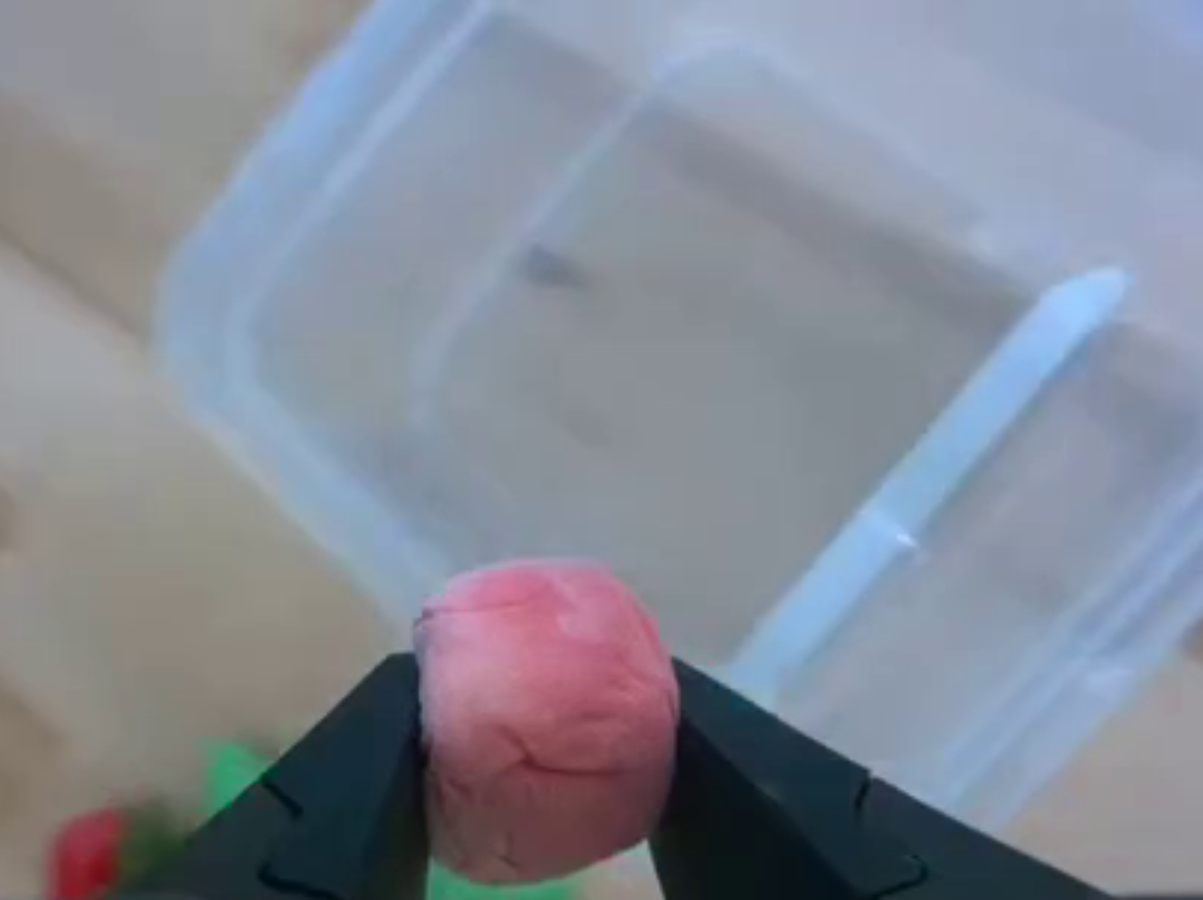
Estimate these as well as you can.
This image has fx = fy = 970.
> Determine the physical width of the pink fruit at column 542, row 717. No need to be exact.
1 inch
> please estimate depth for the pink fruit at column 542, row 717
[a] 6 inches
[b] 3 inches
b
